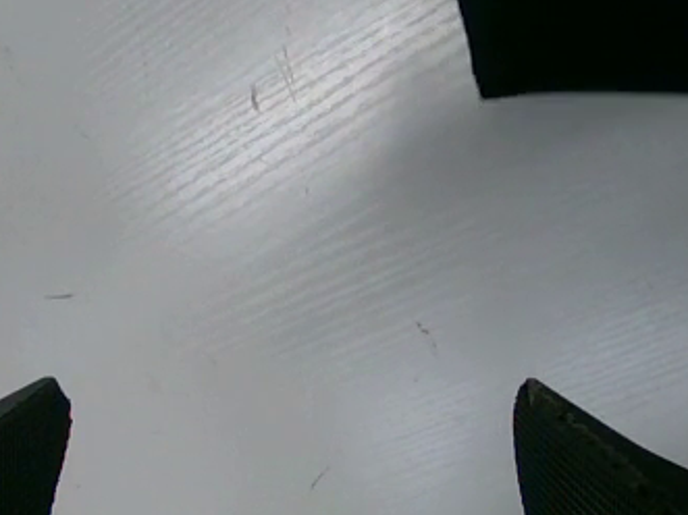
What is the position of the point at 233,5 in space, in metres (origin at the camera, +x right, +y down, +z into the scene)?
(-0.038, -0.086, 0.282)

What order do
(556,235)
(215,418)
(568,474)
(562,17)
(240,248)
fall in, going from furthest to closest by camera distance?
(215,418) → (240,248) → (556,235) → (562,17) → (568,474)

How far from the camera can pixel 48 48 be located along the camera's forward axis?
298mm

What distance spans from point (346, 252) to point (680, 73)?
124mm

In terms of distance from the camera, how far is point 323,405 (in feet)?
1.04

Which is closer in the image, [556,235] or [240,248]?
[556,235]

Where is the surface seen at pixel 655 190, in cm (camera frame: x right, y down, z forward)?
(10.2, -2.2, 27.1)

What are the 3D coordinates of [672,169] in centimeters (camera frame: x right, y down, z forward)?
(10.6, -2.8, 26.9)

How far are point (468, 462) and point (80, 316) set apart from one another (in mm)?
165

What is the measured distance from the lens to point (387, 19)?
0.27 meters

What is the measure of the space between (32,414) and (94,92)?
0.20 metres

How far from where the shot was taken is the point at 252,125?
0.957 ft

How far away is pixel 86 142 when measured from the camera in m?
0.31

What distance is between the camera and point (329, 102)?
0.933ft

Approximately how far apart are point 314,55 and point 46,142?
0.11m

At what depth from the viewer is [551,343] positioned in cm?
29.2

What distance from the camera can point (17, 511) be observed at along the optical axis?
121mm

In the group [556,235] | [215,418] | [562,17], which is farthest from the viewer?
[215,418]

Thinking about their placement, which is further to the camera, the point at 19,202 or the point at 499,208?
the point at 19,202

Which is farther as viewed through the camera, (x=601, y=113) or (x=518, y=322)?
(x=518, y=322)

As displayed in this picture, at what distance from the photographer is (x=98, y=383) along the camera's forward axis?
0.34 meters

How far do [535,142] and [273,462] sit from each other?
16.2cm

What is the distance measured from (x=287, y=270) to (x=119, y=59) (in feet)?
0.32
